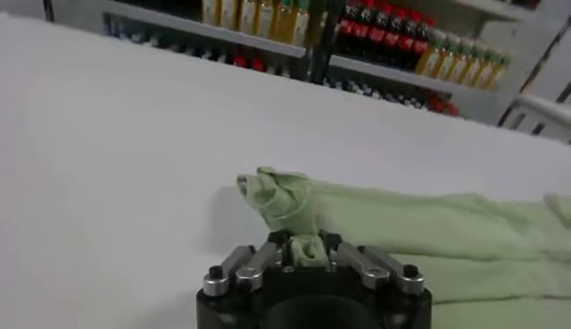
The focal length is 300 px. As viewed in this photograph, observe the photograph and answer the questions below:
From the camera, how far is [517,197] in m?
0.410

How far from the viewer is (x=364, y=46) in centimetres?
126.1

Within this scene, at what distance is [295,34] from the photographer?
117.4cm

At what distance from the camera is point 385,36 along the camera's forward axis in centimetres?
123.9

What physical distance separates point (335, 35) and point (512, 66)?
892 mm

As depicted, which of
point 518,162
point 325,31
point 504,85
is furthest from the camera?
point 504,85

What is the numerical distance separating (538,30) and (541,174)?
3.901 feet

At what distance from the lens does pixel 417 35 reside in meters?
1.253

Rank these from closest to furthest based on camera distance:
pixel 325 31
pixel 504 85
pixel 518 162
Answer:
pixel 518 162
pixel 325 31
pixel 504 85

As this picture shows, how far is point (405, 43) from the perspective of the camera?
1266mm

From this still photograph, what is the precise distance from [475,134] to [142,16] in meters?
1.133

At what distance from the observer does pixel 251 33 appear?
116.1 centimetres

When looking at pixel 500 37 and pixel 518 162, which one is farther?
pixel 500 37

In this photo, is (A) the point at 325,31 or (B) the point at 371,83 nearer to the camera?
(A) the point at 325,31

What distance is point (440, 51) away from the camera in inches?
50.91

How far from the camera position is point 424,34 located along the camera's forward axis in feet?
4.119

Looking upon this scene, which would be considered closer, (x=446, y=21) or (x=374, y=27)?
(x=374, y=27)

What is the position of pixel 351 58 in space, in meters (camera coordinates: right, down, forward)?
(0.270, -0.456, 1.212)

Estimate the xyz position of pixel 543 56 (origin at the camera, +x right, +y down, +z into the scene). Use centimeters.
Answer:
(110.9, -48.2, 125.4)

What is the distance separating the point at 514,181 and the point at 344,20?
0.956 m

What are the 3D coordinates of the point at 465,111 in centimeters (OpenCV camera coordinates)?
(96.7, -31.2, 157.3)

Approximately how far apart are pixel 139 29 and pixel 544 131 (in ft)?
5.355

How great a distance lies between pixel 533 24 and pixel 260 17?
119.6 cm
